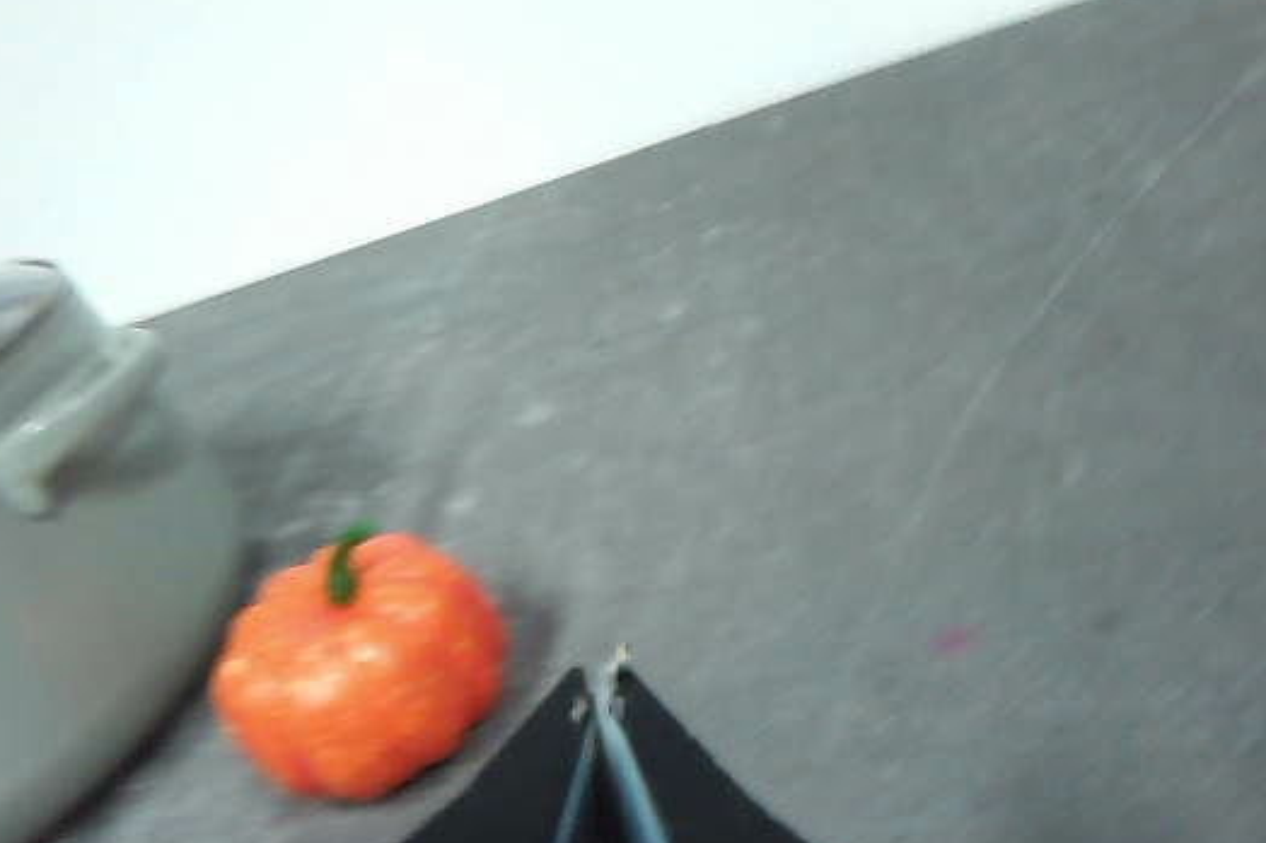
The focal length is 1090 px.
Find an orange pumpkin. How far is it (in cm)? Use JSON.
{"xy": [356, 670], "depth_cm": 30.0}
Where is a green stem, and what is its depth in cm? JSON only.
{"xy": [341, 573], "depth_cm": 32.0}
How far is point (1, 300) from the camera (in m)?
0.431
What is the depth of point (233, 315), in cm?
79.0
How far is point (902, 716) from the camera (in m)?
0.274
